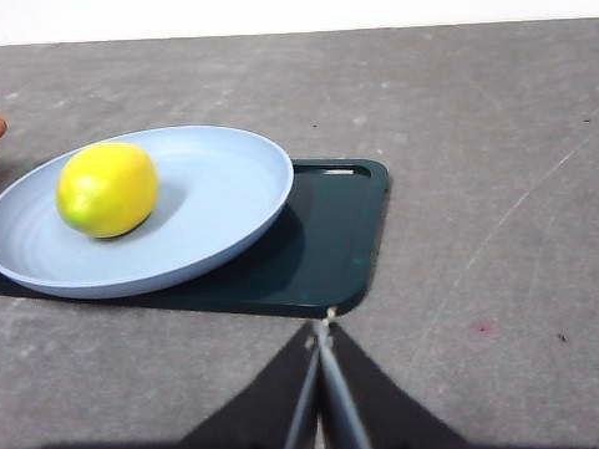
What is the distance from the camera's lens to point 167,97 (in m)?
0.596

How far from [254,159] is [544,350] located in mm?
235

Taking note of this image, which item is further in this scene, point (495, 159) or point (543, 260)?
point (495, 159)

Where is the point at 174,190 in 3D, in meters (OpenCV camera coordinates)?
(-0.090, -0.024, 0.409)

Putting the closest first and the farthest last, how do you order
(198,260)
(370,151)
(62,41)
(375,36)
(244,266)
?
(198,260), (244,266), (370,151), (375,36), (62,41)

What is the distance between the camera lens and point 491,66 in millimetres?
567

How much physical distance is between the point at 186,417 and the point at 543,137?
336mm

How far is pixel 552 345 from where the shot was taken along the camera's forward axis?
267mm

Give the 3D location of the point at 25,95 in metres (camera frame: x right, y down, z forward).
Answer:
(-0.307, -0.146, 0.647)

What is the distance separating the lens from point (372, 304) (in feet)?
1.002

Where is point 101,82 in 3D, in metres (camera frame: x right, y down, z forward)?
(-0.227, -0.163, 0.656)

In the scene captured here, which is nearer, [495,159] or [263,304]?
[263,304]

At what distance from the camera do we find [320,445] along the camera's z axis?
238 mm

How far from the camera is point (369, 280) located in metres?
0.321

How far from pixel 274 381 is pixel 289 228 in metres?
0.270

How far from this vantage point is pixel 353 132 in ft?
1.577

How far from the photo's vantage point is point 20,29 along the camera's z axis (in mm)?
815

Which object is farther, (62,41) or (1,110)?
(62,41)

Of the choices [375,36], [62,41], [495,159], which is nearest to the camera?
[495,159]

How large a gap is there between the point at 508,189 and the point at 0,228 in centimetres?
33.3

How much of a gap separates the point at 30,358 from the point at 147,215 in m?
0.120

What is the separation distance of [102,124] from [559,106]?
42.0cm

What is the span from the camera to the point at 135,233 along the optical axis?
1.217 ft
